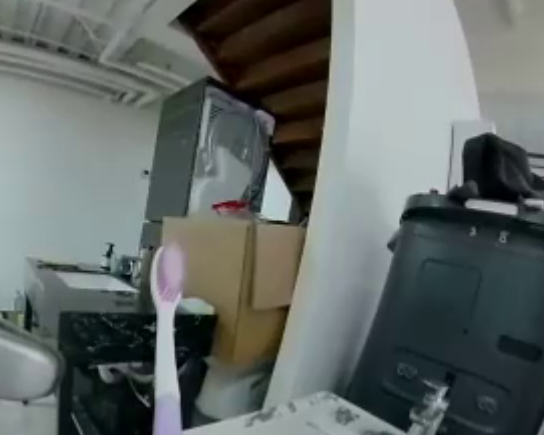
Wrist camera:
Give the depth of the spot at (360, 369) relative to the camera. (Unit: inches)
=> 35.8 inches
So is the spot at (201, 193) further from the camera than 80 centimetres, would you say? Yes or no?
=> Yes
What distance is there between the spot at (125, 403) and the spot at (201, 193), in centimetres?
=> 115.1 centimetres
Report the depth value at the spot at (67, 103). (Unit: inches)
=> 106.7 inches
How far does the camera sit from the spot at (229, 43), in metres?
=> 2.380 metres
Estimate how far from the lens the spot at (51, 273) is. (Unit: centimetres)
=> 96.6 centimetres
